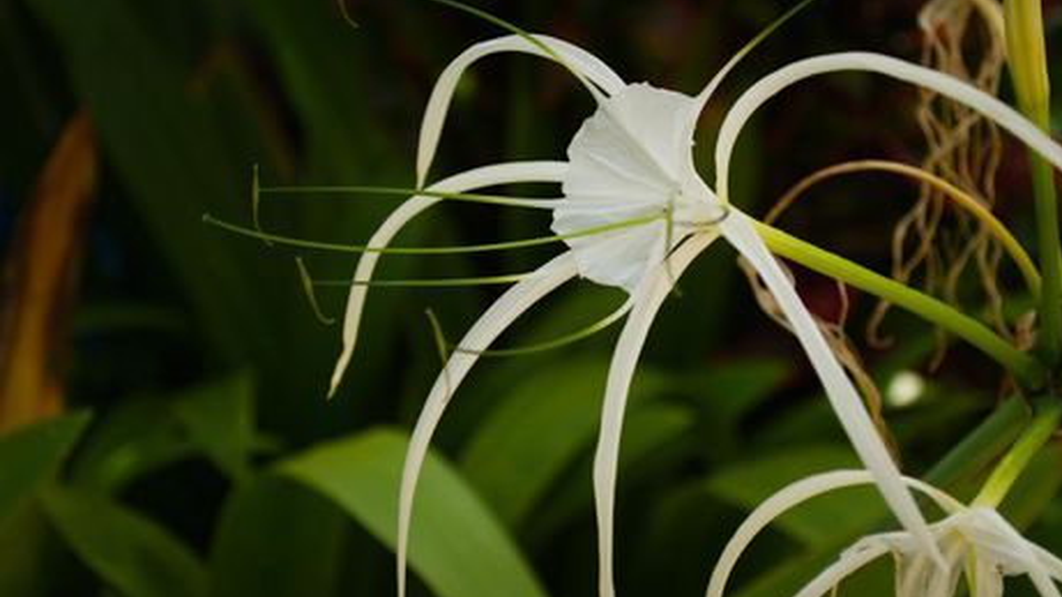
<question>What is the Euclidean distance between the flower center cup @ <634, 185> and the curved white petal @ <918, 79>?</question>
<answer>2.7 in</answer>
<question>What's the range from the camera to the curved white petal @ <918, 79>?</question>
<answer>17.5 in</answer>
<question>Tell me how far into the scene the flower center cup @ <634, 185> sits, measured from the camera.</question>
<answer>19.2 in</answer>
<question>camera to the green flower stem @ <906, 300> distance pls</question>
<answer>19.6 in</answer>
